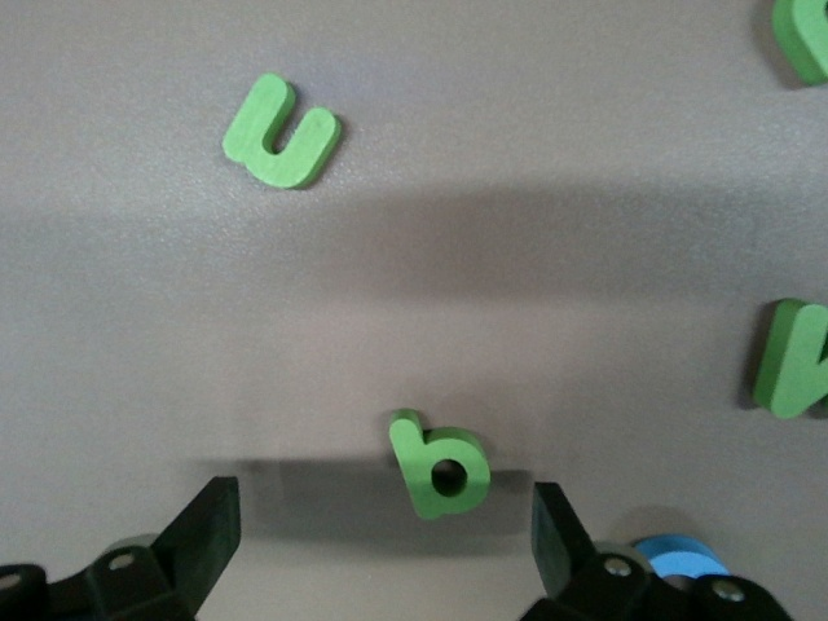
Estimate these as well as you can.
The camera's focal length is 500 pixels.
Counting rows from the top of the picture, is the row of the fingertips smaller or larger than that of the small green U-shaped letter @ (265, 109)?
The row number is larger for the fingertips.
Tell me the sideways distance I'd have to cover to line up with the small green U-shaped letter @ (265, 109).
2.8 centimetres to the left, more or less.
